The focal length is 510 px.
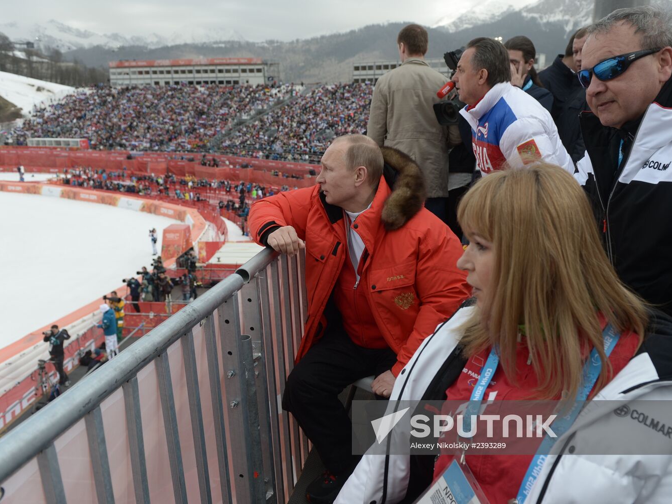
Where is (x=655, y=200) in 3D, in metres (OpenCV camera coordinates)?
(0.99, -0.16, 1.58)

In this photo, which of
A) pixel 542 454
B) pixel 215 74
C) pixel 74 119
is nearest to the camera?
pixel 542 454

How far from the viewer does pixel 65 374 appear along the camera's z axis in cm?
870

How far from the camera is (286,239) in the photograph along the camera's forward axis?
206 centimetres

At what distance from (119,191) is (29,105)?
2230 inches

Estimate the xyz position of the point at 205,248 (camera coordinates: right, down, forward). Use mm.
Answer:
(-4001, -102, 15486)

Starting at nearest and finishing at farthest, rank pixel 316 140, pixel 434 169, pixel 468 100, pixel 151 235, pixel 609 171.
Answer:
pixel 609 171
pixel 468 100
pixel 434 169
pixel 151 235
pixel 316 140

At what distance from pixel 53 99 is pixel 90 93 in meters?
7.13

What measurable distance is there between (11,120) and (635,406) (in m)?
77.1

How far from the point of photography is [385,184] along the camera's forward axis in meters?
2.35

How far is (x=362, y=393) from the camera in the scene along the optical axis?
2884 mm

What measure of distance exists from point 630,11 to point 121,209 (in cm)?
2606

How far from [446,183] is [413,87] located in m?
0.70

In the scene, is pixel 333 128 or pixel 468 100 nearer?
pixel 468 100

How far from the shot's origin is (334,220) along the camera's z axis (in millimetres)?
2273

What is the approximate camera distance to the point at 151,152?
3532 centimetres

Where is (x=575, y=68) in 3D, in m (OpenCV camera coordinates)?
(1.87, -1.43, 3.97)

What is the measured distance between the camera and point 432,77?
3.51 m

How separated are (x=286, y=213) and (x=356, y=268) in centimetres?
46

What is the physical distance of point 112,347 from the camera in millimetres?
9087

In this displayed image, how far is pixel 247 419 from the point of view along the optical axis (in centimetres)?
179

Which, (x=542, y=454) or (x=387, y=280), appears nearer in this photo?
(x=542, y=454)
